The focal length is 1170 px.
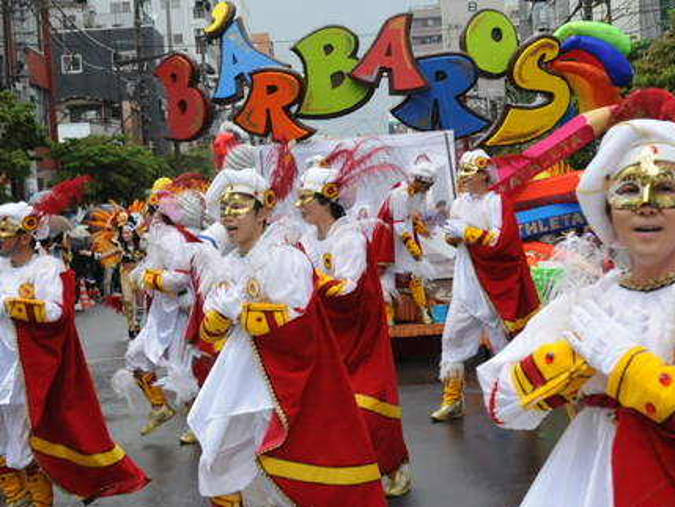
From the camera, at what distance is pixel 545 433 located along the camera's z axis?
877 cm

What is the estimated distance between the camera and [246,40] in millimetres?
14899

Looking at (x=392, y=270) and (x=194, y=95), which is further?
(x=194, y=95)

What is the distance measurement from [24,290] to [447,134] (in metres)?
8.13

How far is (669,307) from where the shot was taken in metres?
2.71

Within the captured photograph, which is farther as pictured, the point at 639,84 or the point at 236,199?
the point at 639,84

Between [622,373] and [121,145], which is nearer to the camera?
[622,373]

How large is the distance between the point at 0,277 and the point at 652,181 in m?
5.07

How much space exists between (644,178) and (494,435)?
6.10m

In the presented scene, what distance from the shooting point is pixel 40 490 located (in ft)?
22.8

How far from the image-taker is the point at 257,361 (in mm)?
5476

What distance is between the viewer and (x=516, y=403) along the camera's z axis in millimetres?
2726

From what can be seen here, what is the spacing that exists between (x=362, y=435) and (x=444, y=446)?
122 inches

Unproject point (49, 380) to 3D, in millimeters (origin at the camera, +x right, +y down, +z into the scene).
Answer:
(-1655, 730, 6700)

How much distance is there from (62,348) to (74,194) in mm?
1505

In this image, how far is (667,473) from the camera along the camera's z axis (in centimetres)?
248

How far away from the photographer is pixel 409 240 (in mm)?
10575

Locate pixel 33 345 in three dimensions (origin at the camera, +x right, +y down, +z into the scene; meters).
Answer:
(-1.76, 0.54, 6.78)

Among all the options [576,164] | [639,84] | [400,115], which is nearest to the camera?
[400,115]

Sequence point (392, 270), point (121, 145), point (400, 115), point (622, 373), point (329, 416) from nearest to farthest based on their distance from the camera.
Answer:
point (622, 373) < point (329, 416) < point (392, 270) < point (400, 115) < point (121, 145)

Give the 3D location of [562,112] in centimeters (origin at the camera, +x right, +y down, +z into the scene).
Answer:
(270, -168, 1411)

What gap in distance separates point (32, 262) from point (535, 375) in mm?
4941

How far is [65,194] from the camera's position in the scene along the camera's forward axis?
25.6ft
